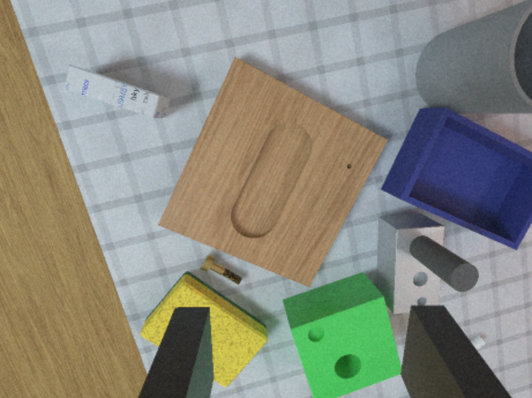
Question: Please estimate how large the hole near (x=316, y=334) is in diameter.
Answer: 0.015 meters.

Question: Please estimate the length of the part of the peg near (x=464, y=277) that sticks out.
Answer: 0.062 meters.

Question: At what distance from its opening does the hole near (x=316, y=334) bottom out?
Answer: 0.005 meters.

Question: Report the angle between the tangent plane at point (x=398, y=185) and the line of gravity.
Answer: 0 deg.

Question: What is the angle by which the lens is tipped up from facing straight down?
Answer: 14 deg.

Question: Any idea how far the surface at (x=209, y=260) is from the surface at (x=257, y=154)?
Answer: 0.105 meters.

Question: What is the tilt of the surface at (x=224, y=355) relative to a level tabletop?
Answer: 0 deg.

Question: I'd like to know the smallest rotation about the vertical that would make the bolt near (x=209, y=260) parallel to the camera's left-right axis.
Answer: 34 deg.

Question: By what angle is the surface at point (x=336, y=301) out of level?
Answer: 90 deg.

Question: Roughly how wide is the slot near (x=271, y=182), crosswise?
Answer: 0.040 meters.

